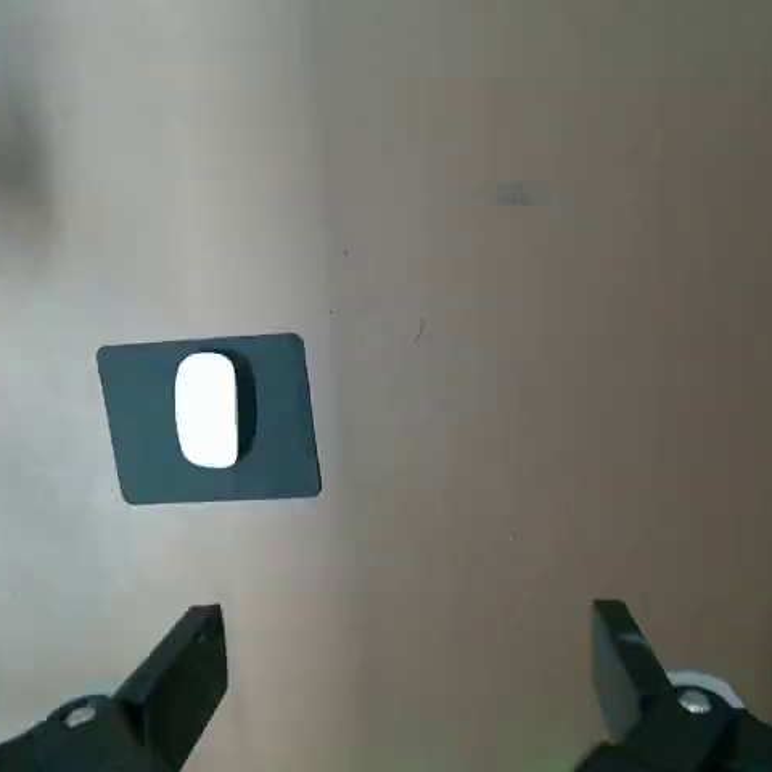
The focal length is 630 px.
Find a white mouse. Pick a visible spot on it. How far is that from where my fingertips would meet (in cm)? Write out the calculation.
Where the fingertips would meet: pixel (413, 606), depth ~ 15.6 cm
White mouse: pixel (205, 385), depth ~ 58.3 cm
Ahead = object depth - fingertip depth = 58.3 - 15.6 = 42.7 cm
Right of the fingertips ~ -21.9 cm
Down from the fingertips ~ -5.8 cm
Straight-line distance = sqrt(ahead**2 + right**2 + down**2) = sqrt(42.7**2 + (-21.9)**2 + (-5.8)**2) = 48.3 cm
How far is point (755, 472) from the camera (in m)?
0.58
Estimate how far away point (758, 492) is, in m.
0.58
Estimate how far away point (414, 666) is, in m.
0.64
